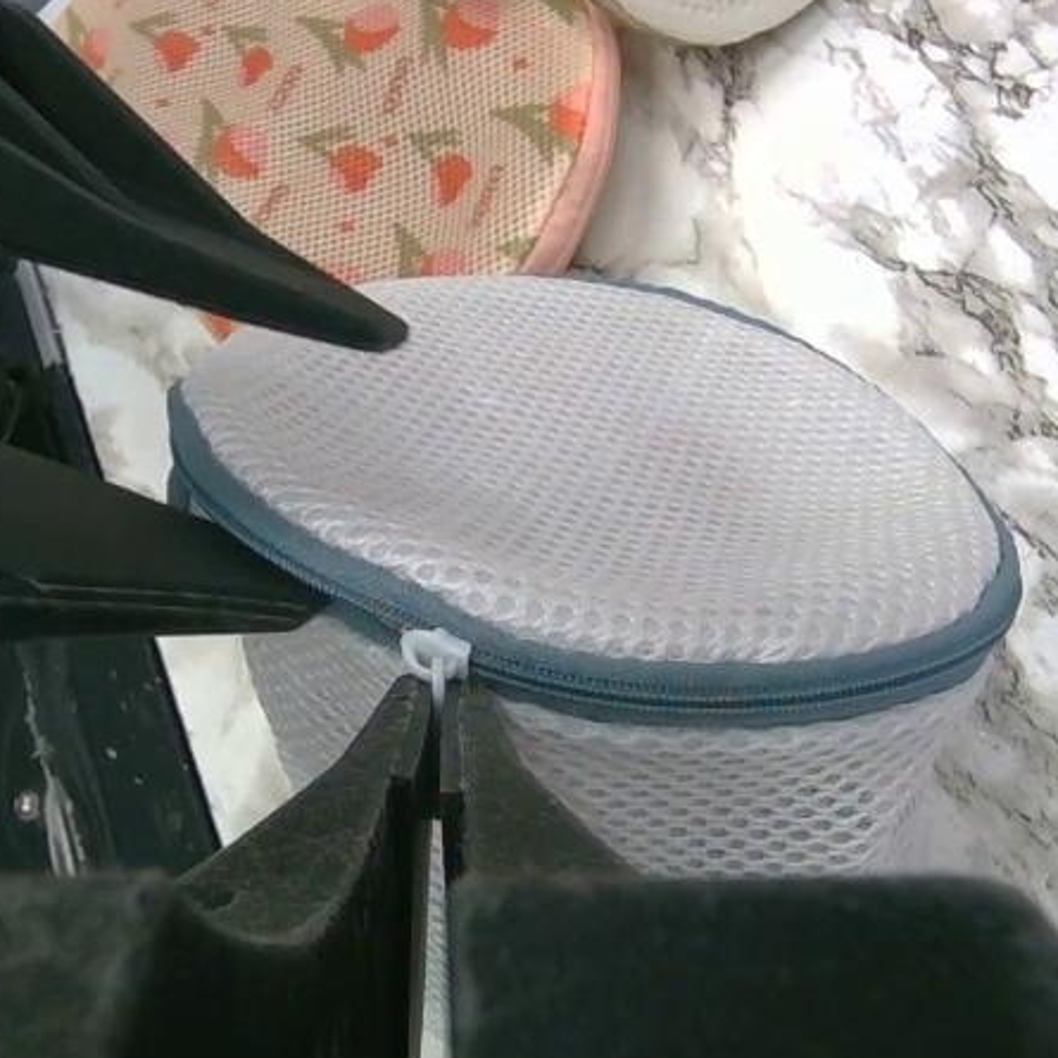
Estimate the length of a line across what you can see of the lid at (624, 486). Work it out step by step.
Physical size ≈ 14.3 cm
Opposite edges: (173, 432), (1003, 532)
Size in pixels = √((1003 − 173)² + (532 − 432)²) = 836 px
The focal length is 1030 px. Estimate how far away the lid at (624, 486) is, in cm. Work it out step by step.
Depth = focal length × physical size / size in pixels = 1030 × 14.3 / 836 = 17.6 cm
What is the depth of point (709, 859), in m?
0.16
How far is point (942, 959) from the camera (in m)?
0.03
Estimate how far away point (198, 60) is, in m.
0.42
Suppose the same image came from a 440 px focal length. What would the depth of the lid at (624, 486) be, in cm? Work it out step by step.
Depth = focal length × physical size / size in pixels = 440 × 14.3 / 836 = 7.5 cm
